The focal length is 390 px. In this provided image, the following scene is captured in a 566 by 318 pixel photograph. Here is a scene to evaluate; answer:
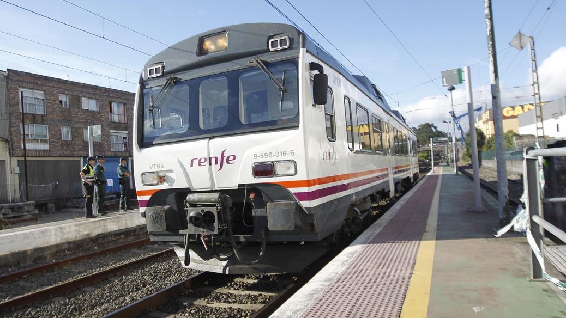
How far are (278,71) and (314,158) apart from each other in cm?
114

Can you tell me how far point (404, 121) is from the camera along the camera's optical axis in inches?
704

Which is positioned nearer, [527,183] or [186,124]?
[527,183]

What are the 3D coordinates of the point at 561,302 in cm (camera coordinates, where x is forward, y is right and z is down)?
(312, 218, 112)

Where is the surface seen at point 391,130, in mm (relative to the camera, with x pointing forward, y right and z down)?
(11317, 3129, -817)

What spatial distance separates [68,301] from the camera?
16.8 ft

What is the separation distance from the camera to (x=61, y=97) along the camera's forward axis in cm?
2977

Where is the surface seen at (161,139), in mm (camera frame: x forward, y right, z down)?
(5169, -1635, -261)

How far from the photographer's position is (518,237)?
18.4 feet

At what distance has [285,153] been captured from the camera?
440cm

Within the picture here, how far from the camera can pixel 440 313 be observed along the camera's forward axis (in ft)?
9.84

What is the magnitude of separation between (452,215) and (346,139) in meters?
3.63

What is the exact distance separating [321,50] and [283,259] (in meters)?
2.81

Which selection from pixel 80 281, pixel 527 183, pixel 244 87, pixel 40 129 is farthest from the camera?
pixel 40 129

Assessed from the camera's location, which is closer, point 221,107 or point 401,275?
point 401,275

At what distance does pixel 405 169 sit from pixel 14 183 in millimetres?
25476

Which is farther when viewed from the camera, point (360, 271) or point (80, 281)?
point (80, 281)

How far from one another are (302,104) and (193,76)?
5.47 ft

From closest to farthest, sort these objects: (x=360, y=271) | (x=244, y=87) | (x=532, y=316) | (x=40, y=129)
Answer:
(x=532, y=316)
(x=360, y=271)
(x=244, y=87)
(x=40, y=129)

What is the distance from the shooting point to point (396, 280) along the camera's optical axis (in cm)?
376

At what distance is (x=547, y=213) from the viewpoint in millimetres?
5494

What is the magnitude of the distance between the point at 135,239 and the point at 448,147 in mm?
55198

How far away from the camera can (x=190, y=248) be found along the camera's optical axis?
5187 mm
